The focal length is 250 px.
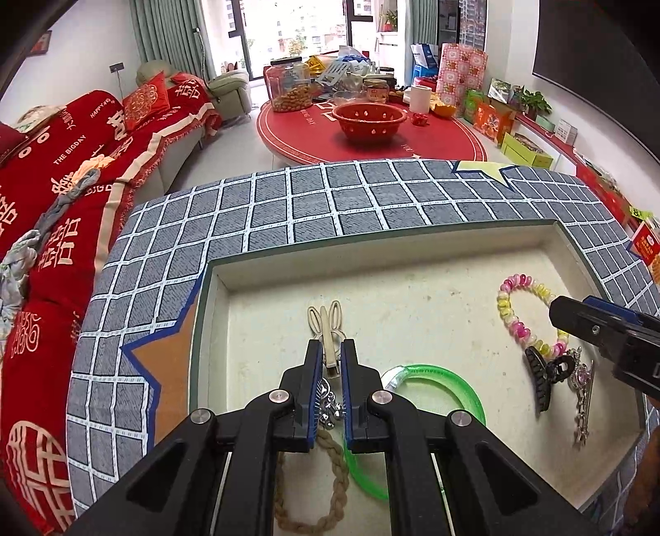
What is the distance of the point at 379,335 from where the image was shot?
0.149m

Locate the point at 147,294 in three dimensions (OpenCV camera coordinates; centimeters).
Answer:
(-16.4, 1.1, 18.1)

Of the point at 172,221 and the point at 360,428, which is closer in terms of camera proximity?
the point at 360,428

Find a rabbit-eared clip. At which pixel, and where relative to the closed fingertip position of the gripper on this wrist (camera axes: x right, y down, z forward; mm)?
(328, 330), offset (-2, -7, 14)

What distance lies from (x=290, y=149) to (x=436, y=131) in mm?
424

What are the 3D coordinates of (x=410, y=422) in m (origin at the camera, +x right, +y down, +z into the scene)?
(0.022, 0.040, 0.062)

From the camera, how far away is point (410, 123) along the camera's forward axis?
0.636m

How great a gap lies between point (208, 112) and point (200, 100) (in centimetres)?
13.9

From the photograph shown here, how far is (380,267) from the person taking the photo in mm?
171

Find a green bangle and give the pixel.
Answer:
(433,408)

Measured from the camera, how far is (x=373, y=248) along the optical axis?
6.30 inches

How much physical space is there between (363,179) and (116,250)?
0.975 feet

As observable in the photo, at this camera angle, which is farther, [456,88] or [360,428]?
[456,88]

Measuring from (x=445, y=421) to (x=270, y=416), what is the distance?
0.053 metres

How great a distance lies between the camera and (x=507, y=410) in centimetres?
11.2

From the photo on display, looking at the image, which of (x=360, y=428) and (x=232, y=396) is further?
(x=232, y=396)

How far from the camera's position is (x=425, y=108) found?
0.692m

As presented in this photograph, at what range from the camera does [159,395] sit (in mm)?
132

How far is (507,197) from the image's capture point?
233 millimetres
